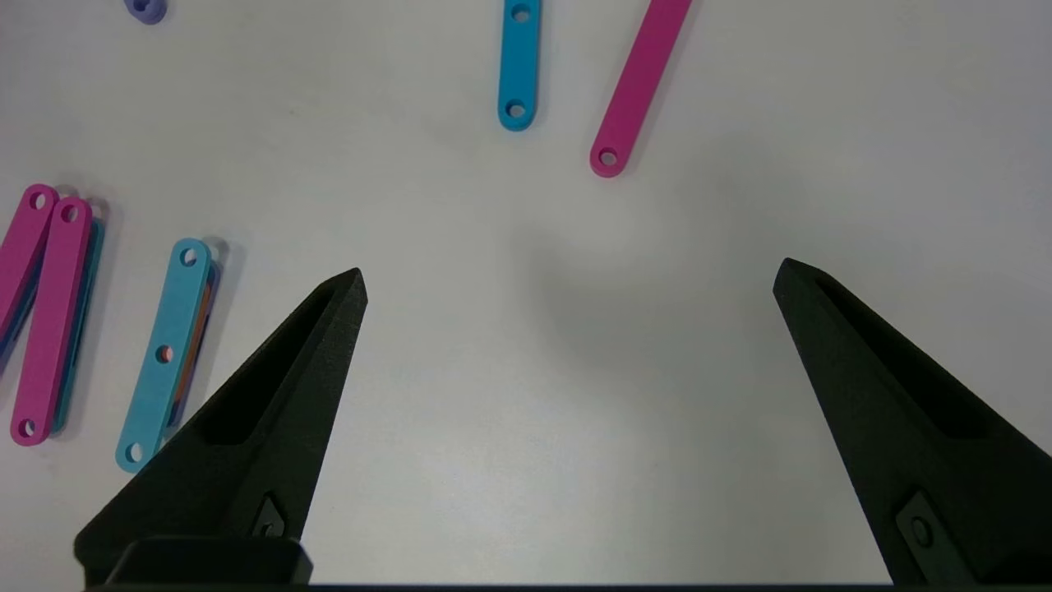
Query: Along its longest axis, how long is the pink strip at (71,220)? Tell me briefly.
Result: around 5.0 in
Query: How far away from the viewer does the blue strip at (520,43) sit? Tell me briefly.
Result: Estimated at 10.4 in.
